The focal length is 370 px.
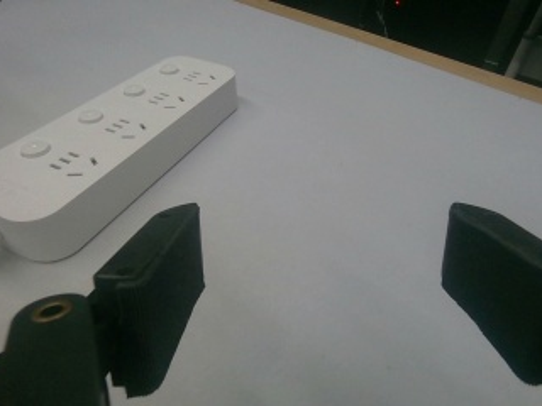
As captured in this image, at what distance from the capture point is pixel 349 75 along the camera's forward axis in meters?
0.393

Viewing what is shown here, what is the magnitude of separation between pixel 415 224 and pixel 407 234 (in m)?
0.012

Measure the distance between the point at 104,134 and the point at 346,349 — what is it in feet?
0.621

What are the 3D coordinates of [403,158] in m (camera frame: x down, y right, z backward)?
(-0.035, 0.104, -0.285)

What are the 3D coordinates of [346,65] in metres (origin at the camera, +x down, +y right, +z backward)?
(-0.156, 0.085, -0.412)

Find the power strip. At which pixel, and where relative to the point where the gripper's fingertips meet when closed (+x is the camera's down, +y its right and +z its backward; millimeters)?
(99, 144), offset (-42, -116, -113)

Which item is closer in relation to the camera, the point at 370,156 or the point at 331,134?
the point at 370,156

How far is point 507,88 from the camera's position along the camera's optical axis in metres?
0.390

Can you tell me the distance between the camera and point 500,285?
0.247 ft

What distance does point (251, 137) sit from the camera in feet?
0.969

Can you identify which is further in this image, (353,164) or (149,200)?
(353,164)

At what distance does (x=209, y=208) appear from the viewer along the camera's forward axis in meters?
0.234

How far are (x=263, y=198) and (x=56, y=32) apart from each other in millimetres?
374

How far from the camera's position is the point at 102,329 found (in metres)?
0.065

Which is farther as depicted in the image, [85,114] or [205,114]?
[205,114]

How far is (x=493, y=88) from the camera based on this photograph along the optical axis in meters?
0.388

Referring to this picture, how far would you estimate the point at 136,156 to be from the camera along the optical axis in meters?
0.224

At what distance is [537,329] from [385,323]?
0.119 meters
